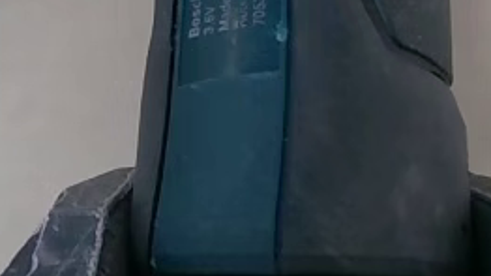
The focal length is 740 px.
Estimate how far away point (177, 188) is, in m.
0.07
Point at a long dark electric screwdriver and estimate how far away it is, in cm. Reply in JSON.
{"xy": [302, 196], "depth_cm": 7.0}
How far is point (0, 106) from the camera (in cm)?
13.2
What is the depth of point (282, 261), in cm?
6.9
